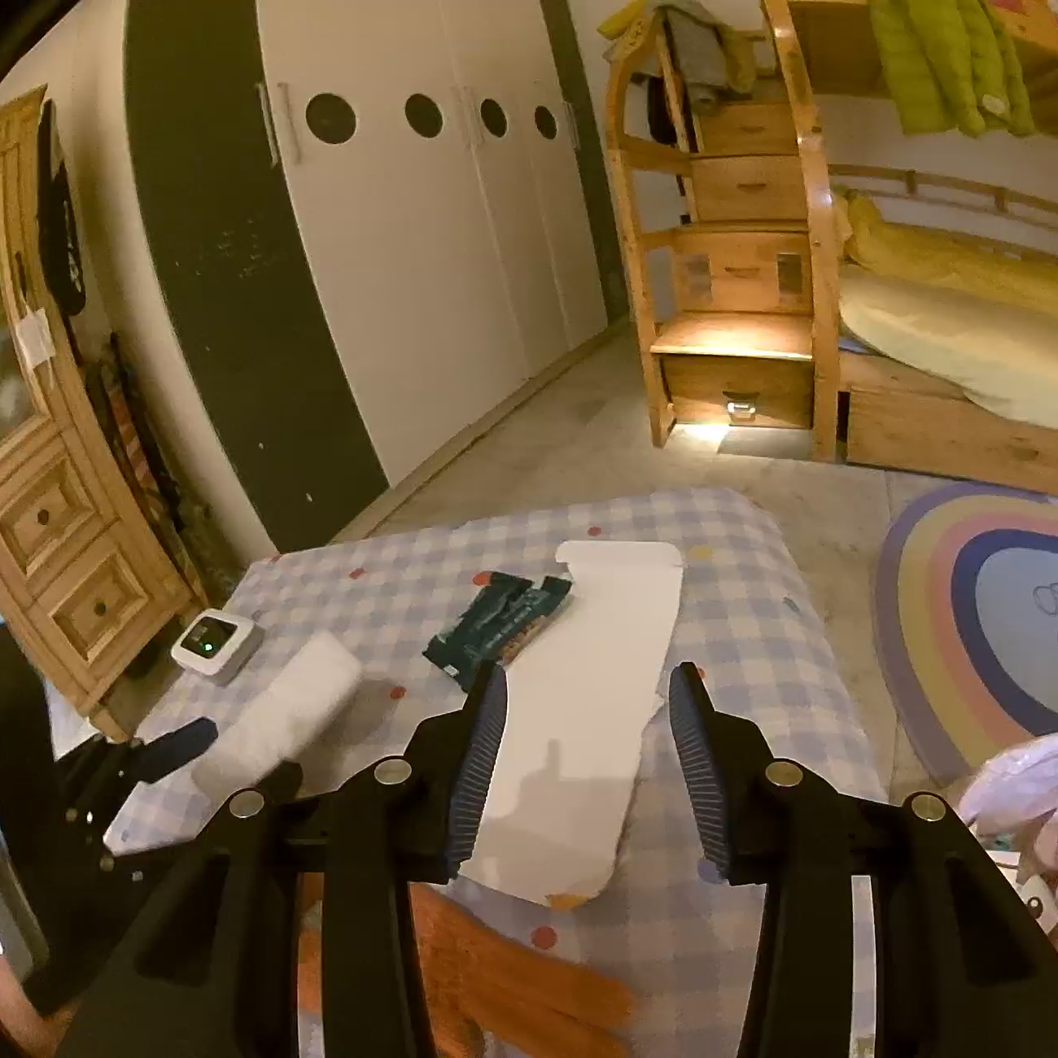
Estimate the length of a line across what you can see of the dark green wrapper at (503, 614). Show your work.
True span: about 7.0 cm
Edges: (447, 675), (534, 582)
Span in pixels = sqrt((534 - 447)^2 + (675 - 582)^2) = 127 px
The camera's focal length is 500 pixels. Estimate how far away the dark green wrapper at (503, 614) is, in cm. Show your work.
Depth = focal length * true span / span in pixels = 500 * 7.0 / 127 = 27.6 cm
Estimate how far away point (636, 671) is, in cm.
24.1
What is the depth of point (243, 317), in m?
0.79
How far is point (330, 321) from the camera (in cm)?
99.7
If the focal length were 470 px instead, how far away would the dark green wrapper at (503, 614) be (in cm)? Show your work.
Depth = focal length * true span / span in pixels = 470 * 7.0 / 127 = 25.9 cm
